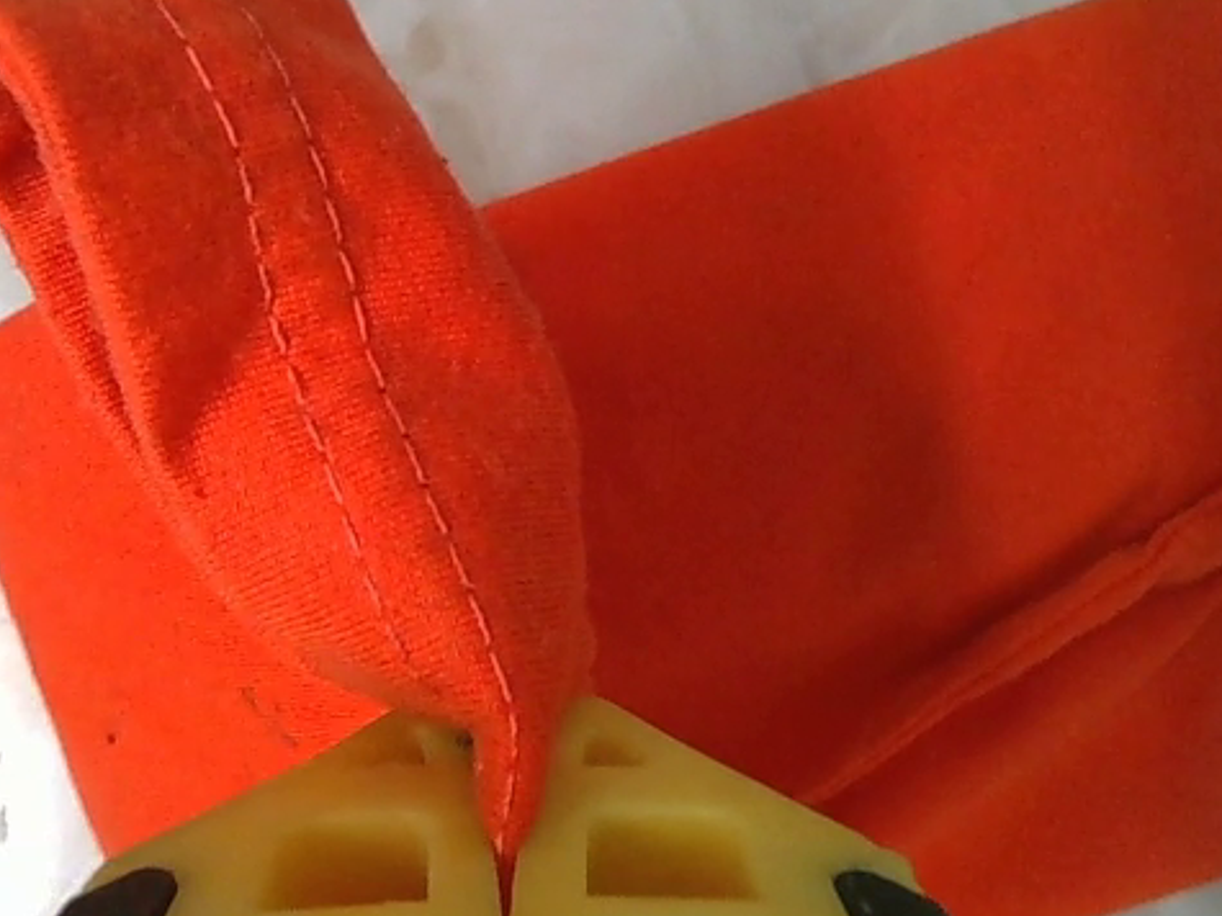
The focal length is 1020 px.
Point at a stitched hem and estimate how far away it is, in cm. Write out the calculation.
Pixel: (299, 343)
Endpoints: (139, 462), (494, 255)
Apparent size = √((494 - 139)² + (462 - 255)²) = 411 px
Real size ≈ 2.9 cm
Distance = focal length · real size / apparent size = 1020 · 2.9 / 411 = 7.2 cm
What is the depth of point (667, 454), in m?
0.186
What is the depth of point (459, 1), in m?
0.194
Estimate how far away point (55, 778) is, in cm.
19.2
